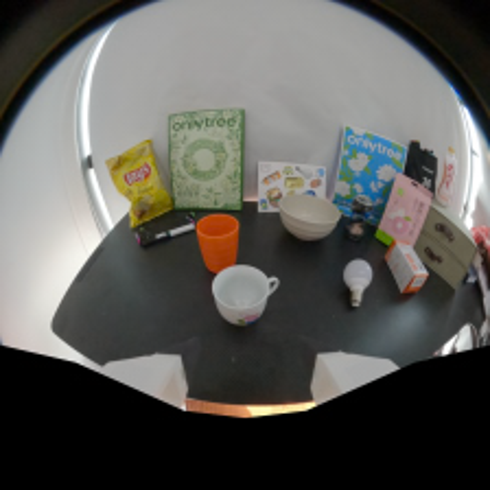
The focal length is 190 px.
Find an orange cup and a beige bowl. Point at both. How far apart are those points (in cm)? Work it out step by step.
Orange cup: pixel (226, 248), depth ≈ 31.7 cm
Beige bowl: pixel (300, 224), depth ≈ 37.7 cm
Gap in the image plane ≈ 15.2 cm
Depth gap = 37.7 - 31.7 = 6.0 cm
Total distance = √(gap in the image plane² + depth gap²) = √(15.2² + 6.0²) = 16.3 cm
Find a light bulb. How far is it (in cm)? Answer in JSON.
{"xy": [357, 274], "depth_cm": 29.2}
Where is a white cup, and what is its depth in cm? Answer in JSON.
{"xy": [241, 294], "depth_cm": 30.0}
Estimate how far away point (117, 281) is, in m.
0.326
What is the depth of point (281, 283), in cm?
33.9
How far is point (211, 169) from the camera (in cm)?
48.4
